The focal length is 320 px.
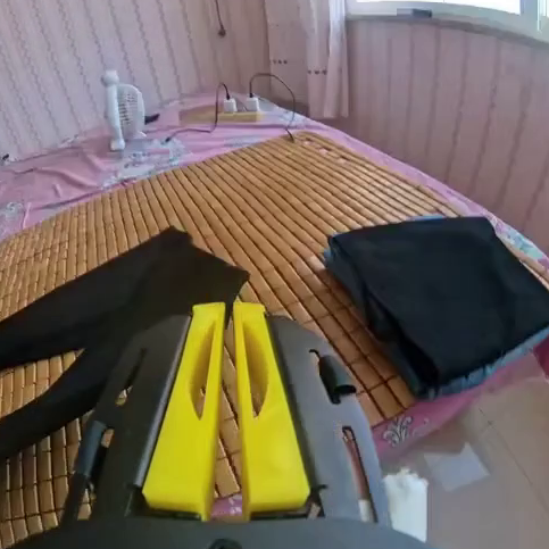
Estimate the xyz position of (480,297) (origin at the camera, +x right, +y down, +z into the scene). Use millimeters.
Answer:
(279, 25, 386)

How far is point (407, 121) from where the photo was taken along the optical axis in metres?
1.397

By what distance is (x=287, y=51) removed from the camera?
1795 mm

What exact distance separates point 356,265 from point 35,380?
51.3cm

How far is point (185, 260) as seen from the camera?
566mm

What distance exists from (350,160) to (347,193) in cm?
19.8

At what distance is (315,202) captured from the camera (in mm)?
687

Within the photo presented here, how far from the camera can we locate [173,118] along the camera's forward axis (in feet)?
4.670

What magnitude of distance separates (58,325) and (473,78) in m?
1.512

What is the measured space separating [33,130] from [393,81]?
205.5 centimetres

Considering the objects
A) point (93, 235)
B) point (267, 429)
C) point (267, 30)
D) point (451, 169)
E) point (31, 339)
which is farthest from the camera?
point (267, 30)

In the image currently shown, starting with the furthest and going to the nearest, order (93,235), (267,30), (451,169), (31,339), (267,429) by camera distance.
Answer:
1. (267,30)
2. (451,169)
3. (93,235)
4. (31,339)
5. (267,429)

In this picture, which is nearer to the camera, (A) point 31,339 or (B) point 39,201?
(A) point 31,339

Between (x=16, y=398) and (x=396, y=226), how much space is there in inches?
25.59

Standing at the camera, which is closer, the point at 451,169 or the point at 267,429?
the point at 267,429

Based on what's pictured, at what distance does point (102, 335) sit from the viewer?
1.453ft

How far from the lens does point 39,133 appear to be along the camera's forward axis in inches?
60.89

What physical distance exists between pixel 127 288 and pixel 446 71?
4.618ft

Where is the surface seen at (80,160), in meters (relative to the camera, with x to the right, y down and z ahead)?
(-0.820, -0.514, 1.170)

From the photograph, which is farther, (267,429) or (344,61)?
(344,61)

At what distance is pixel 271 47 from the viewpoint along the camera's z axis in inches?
74.66

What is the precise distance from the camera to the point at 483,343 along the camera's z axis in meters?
0.333

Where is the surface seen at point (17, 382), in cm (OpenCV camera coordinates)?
(-40.8, 16.8, 38.1)
